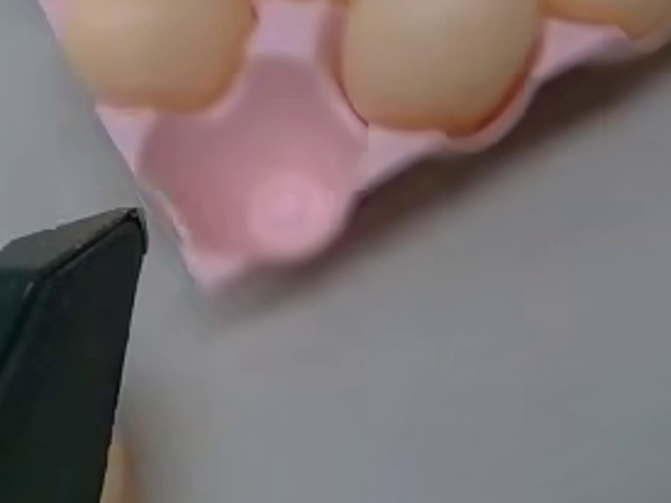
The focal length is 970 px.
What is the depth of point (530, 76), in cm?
20.2
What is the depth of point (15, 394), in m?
0.07
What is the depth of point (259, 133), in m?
0.22
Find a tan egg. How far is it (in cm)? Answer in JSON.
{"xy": [442, 25], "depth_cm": 19.5}
